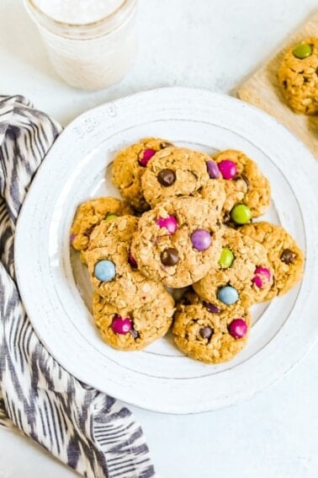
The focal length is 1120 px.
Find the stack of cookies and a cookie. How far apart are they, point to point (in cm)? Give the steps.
Stack of cookies: pixel (183, 249), depth: about 74.6 cm
Cookie: pixel (177, 241), depth: about 74.7 cm
Offset in the image plane: about 0.7 cm
Depth offset = 74.7 - 74.6 = 0.1 cm
Total distance = sqrt(offset in the image plane^2 + depth offset^2) = sqrt(0.7^2 + 0.1^2) = 0.7 cm
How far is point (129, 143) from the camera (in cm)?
82.8
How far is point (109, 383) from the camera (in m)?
0.80
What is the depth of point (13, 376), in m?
0.81
